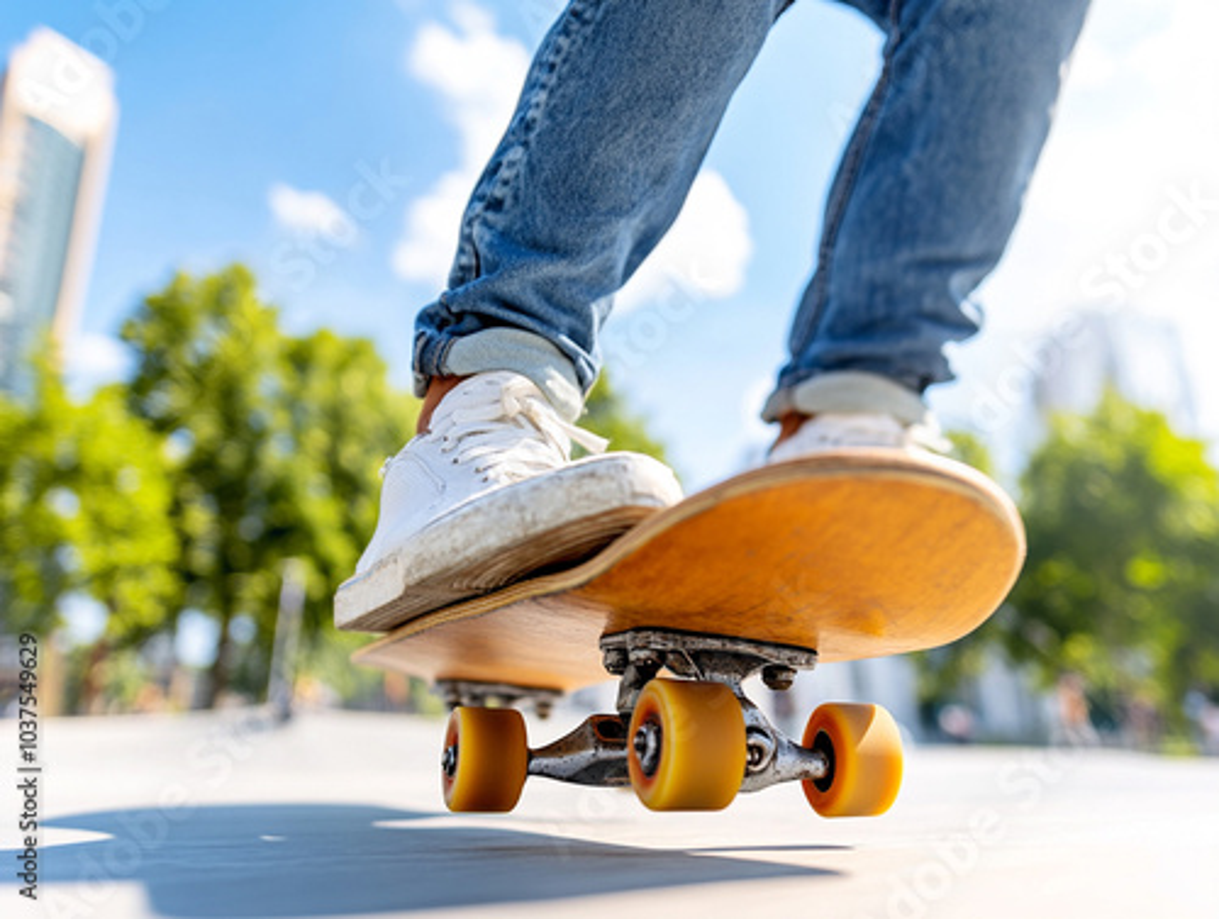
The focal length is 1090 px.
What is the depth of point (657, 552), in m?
0.537
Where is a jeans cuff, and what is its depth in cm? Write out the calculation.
Position in the image: (508, 359)
Edges: (418, 349), (576, 379)
Size in pixels = √((576 - 418)² + (379 - 349)²) = 161 px
Physical size ≈ 10.0 cm
Distance = focal length · physical size / size in pixels = 1090 · 10.0 / 161 = 67.7 cm
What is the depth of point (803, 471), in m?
0.491
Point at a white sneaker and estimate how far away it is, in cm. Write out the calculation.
Position in the image: (491, 503)
Edges: (335, 598), (647, 457)
Size in pixels = √((647 - 335)² + (598 - 457)²) = 342 px
Physical size ≈ 20.0 cm
Distance = focal length · physical size / size in pixels = 1090 · 20.0 / 342 = 63.7 cm
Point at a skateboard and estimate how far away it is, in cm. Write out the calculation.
Position in the image: (720, 632)
Edges: (447, 730), (1022, 535)
Size in pixels = √((1022 - 447)² + (730 - 535)²) = 607 px
Physical size ≈ 32.9 cm
Distance = focal length · physical size / size in pixels = 1090 · 32.9 / 607 = 59.1 cm
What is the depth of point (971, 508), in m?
0.519
